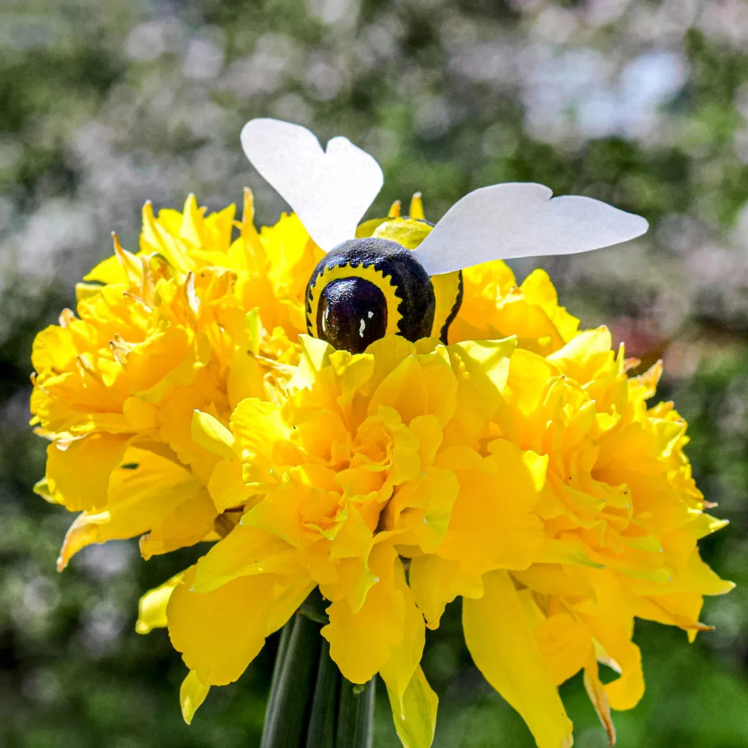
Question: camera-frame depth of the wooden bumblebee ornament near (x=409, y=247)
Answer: approximately 23.6 centimetres

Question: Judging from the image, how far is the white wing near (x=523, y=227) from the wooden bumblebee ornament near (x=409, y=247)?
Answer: approximately 2.1 centimetres

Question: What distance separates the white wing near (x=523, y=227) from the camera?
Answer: approximately 22.7 centimetres

